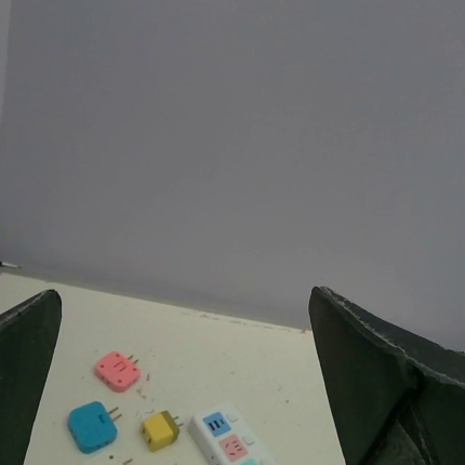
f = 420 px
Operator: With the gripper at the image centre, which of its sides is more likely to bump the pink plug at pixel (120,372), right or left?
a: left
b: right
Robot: a
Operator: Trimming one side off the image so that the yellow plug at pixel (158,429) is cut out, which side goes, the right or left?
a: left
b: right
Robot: a
